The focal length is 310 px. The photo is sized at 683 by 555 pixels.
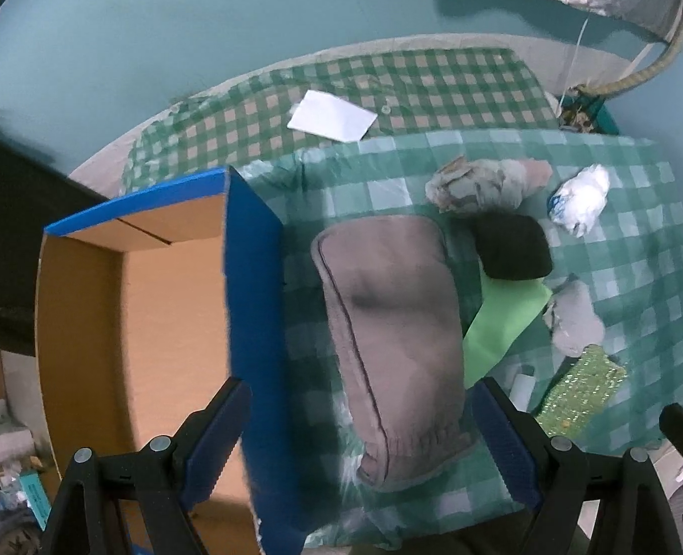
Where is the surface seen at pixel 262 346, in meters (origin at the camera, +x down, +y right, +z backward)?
(0.047, -0.054, -0.203)

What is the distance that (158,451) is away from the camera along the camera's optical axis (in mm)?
65

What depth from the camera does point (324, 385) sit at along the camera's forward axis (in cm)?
24.8

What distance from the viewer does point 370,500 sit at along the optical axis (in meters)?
0.224

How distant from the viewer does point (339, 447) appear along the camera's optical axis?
237 millimetres

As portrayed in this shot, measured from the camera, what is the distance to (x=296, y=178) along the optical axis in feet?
0.916

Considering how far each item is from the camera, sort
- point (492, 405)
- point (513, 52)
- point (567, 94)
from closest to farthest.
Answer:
point (492, 405), point (513, 52), point (567, 94)

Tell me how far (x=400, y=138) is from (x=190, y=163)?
0.653 meters

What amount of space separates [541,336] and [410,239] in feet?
0.500

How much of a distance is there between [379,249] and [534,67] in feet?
3.483

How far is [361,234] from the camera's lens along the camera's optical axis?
0.797ft

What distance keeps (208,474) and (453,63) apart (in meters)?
0.931

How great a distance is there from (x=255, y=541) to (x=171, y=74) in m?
0.922

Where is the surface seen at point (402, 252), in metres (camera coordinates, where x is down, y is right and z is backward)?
(-0.020, 0.047, -0.234)

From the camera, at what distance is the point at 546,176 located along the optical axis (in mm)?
218

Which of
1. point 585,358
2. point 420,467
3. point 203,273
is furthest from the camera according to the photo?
point 203,273

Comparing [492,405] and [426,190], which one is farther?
[426,190]

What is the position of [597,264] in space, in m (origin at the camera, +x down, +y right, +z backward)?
(-0.018, 0.262, -0.236)

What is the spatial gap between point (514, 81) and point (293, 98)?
0.599 m

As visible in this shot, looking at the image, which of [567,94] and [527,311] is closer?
[527,311]

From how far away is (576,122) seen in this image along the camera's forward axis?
33.79 inches

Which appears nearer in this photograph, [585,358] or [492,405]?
[492,405]

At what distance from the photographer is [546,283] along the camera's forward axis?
242 mm
